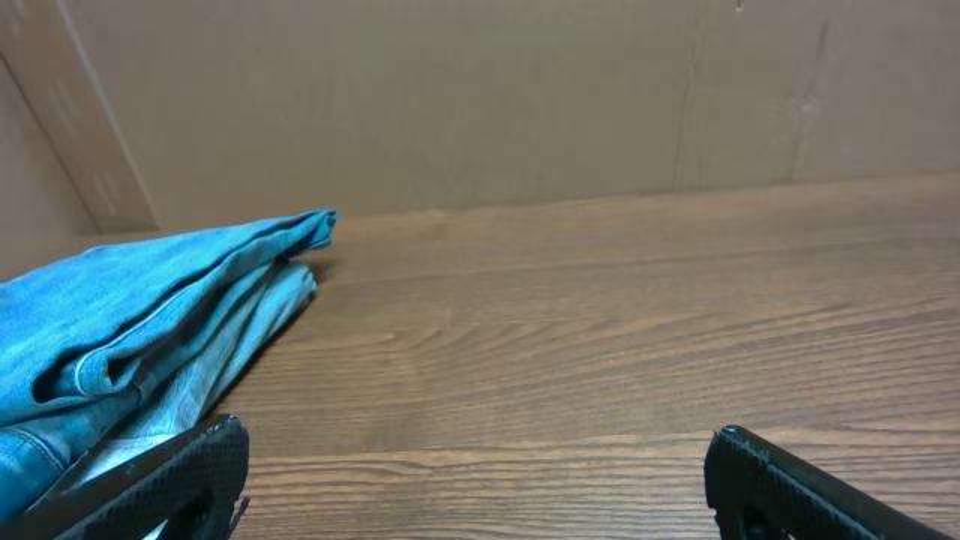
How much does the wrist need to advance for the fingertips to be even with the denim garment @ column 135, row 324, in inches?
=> 6.6 inches forward.
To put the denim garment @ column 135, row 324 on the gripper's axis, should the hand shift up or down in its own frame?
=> Down.
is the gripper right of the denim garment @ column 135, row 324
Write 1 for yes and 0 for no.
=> 1
